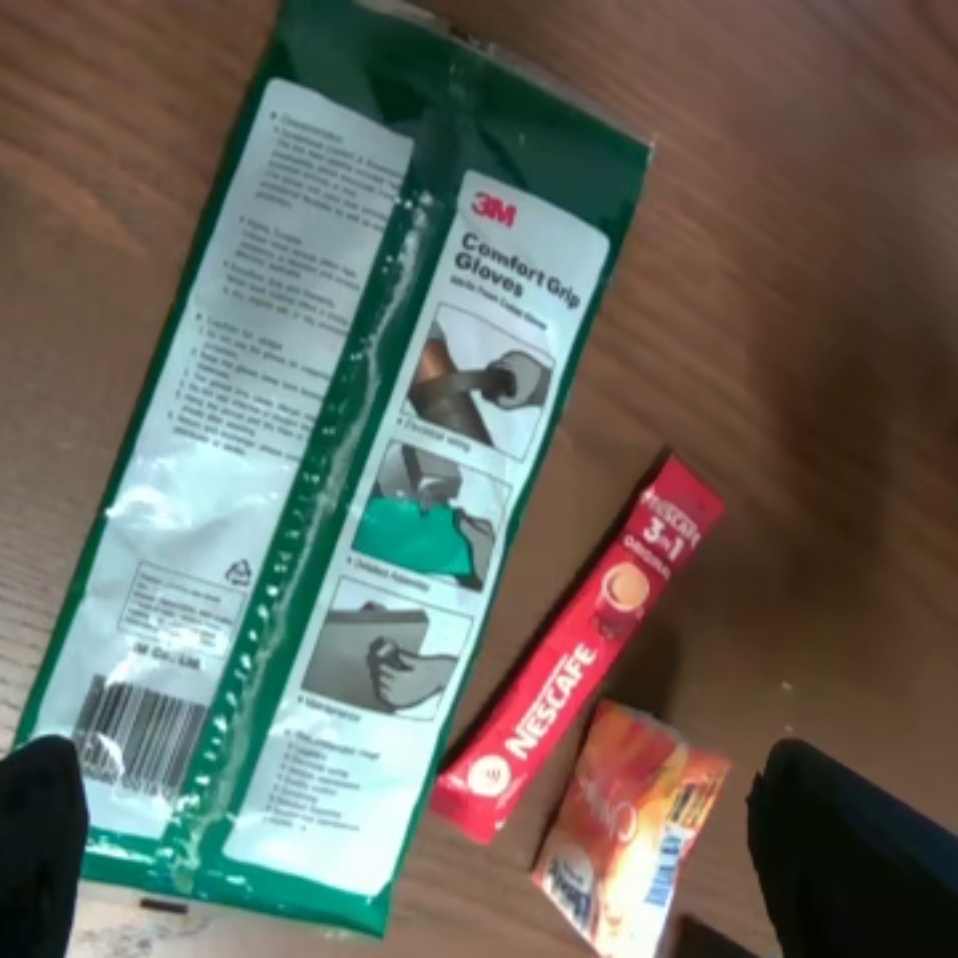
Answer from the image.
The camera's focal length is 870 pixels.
between the barcode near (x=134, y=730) and the green packet near (x=424, y=195), the one closer to the fingertips is the barcode.
To reach the green packet near (x=424, y=195), the orange packet near (x=645, y=783) would have to move horizontally in the image, toward the left.
In this shot, the vertical image direction of the green packet near (x=424, y=195) with respect to the orange packet near (x=645, y=783) is up.
